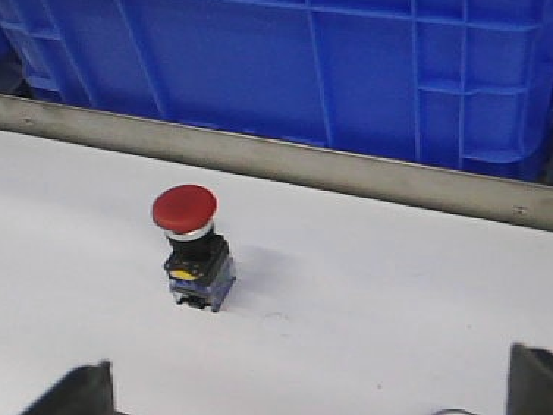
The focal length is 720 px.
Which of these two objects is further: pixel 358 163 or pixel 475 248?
pixel 358 163

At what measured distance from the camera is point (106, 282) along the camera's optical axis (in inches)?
19.23

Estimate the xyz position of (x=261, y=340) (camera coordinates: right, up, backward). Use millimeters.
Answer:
(-9, -81, -436)

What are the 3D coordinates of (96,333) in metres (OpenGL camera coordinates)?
(-0.113, -0.079, -0.455)

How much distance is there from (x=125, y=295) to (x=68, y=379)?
0.381m

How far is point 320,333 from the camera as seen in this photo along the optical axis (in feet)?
1.428

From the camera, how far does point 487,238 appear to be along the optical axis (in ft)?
1.569

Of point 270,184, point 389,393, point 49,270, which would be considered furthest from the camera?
point 270,184

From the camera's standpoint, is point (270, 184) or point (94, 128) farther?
point (94, 128)

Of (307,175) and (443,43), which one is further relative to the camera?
(307,175)

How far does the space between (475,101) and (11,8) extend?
0.340 metres

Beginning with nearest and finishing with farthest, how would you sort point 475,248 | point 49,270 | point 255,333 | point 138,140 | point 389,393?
point 389,393, point 255,333, point 475,248, point 49,270, point 138,140

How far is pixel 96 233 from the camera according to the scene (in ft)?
1.727

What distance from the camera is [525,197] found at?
0.472m

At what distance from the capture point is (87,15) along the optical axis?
0.513 meters

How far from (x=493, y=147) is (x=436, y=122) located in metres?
0.041

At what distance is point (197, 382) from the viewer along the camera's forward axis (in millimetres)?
419

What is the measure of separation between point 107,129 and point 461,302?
0.315 metres

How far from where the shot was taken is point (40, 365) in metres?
0.441

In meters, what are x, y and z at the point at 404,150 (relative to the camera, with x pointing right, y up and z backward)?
(0.088, 0.040, -0.497)

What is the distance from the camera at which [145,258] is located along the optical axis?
0.501 metres

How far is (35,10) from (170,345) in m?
0.264

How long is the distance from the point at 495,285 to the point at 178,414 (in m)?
0.207
